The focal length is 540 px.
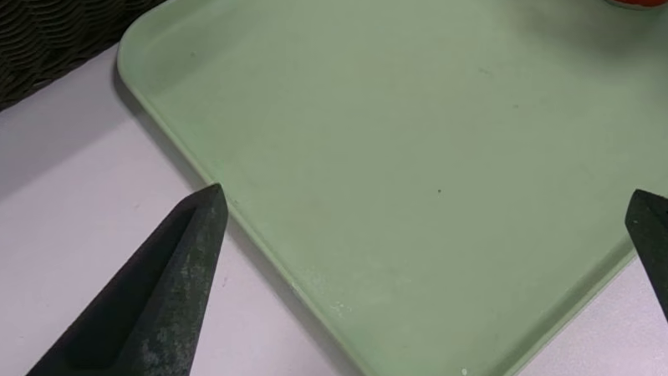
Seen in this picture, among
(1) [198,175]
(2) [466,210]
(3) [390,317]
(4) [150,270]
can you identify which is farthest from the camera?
(1) [198,175]

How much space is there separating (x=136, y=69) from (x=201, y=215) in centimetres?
22.3

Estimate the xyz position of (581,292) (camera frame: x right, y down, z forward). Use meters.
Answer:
(0.118, 0.050, 0.243)

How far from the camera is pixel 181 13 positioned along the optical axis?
323mm

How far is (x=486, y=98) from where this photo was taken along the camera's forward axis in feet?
0.965

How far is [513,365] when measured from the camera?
227 millimetres

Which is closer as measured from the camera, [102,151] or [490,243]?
[490,243]

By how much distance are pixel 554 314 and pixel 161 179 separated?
206mm

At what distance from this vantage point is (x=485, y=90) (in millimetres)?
296

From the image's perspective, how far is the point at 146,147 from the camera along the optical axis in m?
0.295

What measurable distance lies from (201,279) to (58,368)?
0.120 ft

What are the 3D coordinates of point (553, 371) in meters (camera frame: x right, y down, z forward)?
(0.100, 0.083, 0.232)

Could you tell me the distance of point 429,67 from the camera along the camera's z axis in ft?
1.000

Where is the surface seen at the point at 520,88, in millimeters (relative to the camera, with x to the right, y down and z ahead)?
(104, -55, 296)

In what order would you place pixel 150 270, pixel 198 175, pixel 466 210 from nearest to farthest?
pixel 150 270 < pixel 466 210 < pixel 198 175

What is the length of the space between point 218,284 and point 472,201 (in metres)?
0.131

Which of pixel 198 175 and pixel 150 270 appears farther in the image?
pixel 198 175

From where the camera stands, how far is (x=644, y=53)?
30.2 cm

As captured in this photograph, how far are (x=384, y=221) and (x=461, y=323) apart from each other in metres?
0.062

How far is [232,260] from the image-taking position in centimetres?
26.5

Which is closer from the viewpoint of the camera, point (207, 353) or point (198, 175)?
point (207, 353)

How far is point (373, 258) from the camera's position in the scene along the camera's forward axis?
0.258 metres

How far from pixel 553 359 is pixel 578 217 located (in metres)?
0.073
